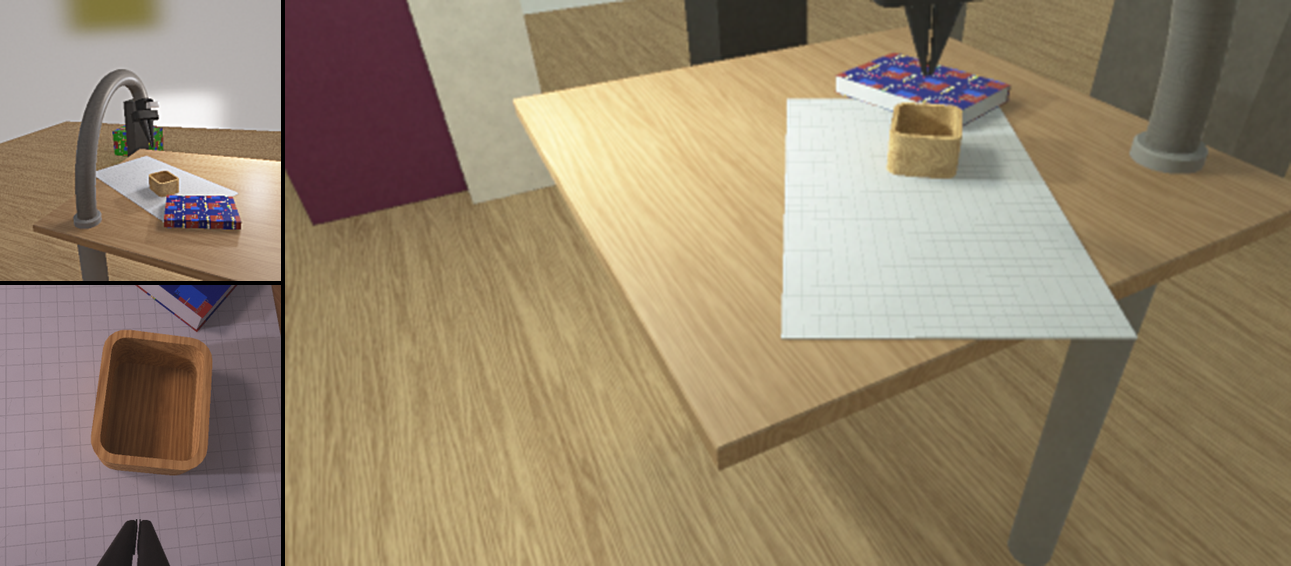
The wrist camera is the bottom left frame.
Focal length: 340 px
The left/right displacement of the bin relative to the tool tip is 0.4 centimeters right.
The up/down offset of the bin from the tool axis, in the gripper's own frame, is 2.2 centimeters up.
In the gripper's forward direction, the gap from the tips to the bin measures 17.4 centimeters.
